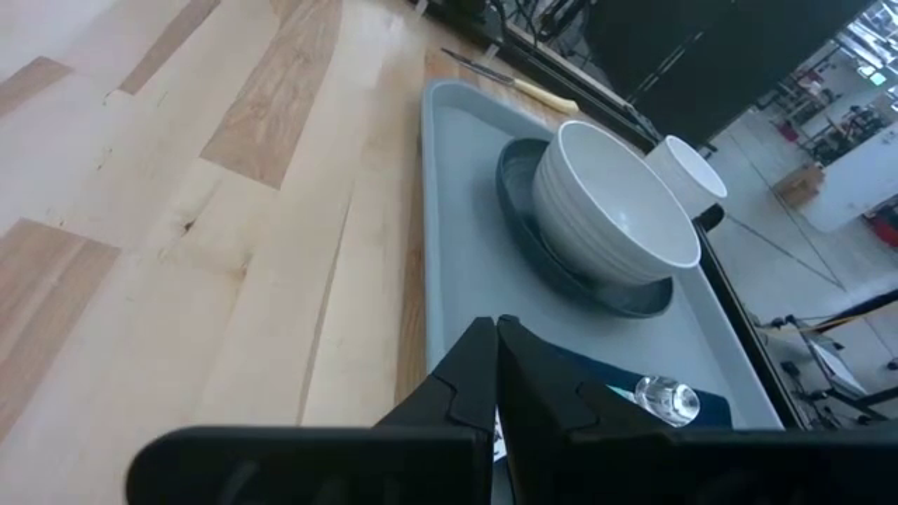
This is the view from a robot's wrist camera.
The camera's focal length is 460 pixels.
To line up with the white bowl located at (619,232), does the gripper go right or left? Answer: right
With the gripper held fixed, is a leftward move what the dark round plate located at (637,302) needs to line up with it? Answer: yes
